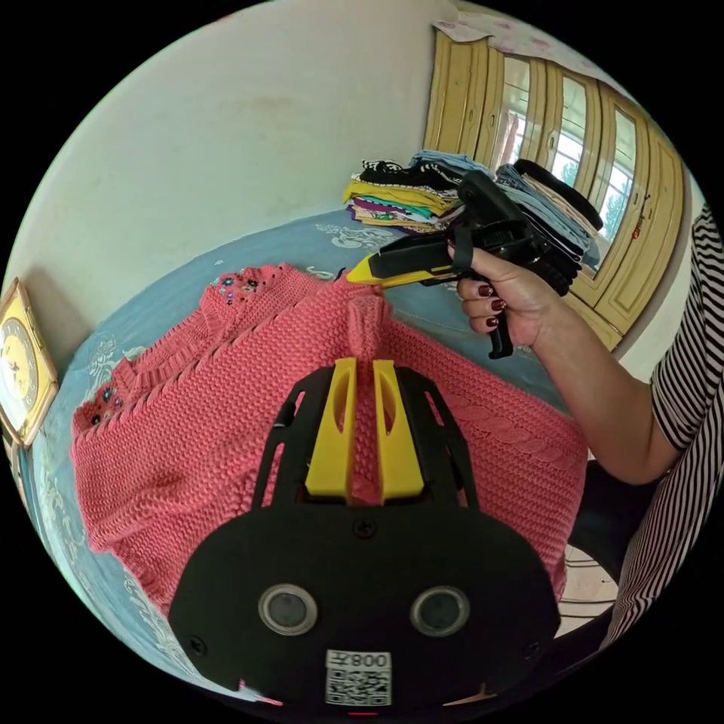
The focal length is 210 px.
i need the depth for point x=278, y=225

67.2 centimeters from the camera.

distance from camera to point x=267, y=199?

The depth is 58.4 centimeters.

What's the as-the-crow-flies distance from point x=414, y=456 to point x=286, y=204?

Close to 95.5 centimeters.

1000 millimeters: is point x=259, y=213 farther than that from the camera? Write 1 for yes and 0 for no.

0

